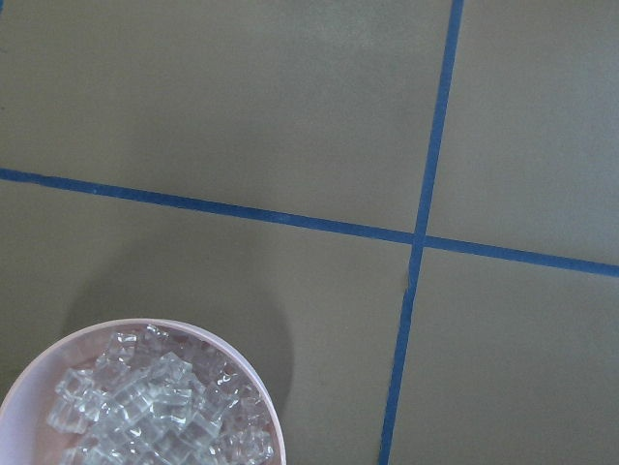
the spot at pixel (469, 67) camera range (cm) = 40
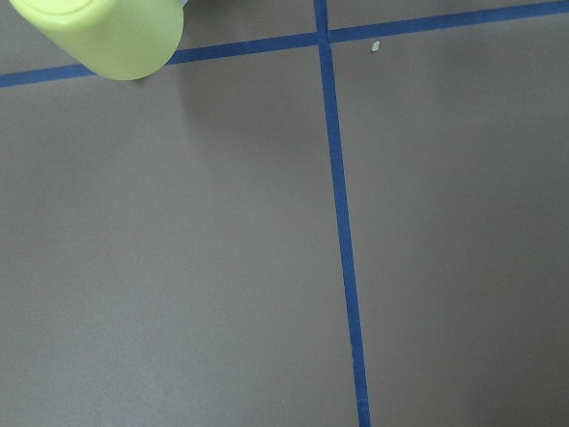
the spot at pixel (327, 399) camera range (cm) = 39
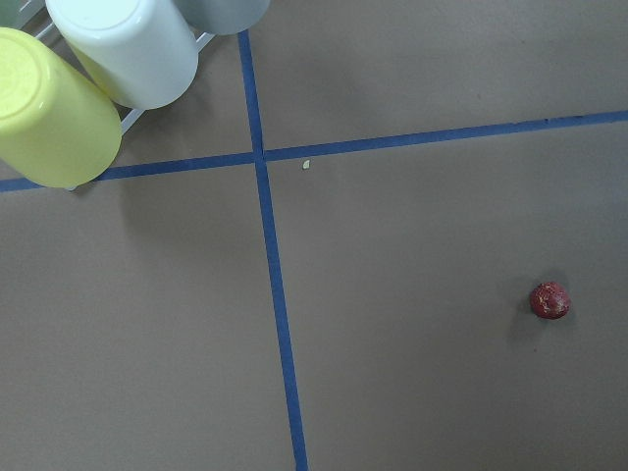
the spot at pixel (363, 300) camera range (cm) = 39
